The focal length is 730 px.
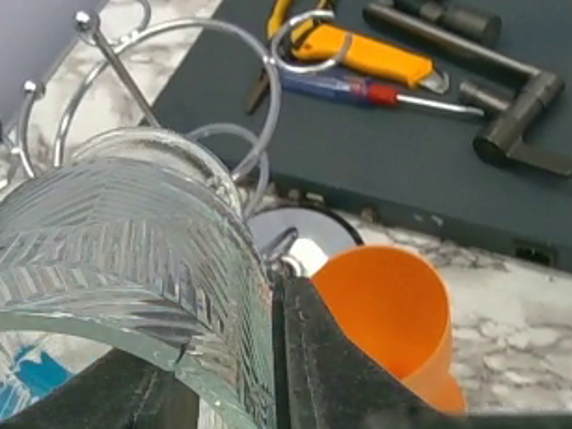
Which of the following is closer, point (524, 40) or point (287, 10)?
point (524, 40)

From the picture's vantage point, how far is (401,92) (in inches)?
23.93

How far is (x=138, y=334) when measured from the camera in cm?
9.6

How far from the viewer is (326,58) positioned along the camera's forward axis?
0.65m

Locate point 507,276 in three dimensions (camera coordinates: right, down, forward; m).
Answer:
(0.167, 0.047, 0.553)

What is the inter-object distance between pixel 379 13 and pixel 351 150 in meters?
0.14

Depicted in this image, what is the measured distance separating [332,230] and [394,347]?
0.490 ft

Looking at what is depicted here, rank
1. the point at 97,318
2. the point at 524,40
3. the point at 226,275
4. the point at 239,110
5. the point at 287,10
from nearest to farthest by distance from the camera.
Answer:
the point at 97,318, the point at 226,275, the point at 524,40, the point at 239,110, the point at 287,10

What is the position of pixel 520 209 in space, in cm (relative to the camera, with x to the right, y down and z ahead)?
(17.0, -0.3, 53.1)

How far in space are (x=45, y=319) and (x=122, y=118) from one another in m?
0.69

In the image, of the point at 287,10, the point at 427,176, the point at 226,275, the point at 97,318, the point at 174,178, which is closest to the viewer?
the point at 97,318

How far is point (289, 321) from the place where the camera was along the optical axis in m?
0.12

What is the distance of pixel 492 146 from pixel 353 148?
11.7cm

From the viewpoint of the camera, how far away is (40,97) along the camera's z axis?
81.9 cm

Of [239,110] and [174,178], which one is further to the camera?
[239,110]

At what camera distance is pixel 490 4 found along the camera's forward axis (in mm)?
643

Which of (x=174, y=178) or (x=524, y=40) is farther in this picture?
(x=524, y=40)

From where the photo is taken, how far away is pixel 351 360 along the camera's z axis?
0.10 metres

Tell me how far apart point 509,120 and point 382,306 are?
0.628ft

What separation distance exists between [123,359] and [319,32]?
0.58 metres

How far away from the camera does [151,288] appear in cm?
10.6

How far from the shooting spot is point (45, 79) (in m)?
0.83

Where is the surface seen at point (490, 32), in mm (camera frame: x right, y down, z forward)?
(168, -149, 598)
